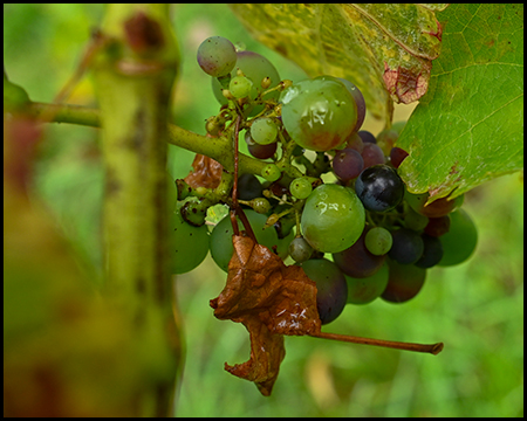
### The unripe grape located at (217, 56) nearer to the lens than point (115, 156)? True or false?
false

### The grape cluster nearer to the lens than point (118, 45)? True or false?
false

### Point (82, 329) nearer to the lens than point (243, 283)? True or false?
true

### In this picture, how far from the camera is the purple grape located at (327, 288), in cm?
18.7 centimeters

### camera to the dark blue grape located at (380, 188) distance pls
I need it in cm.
17.6 centimeters

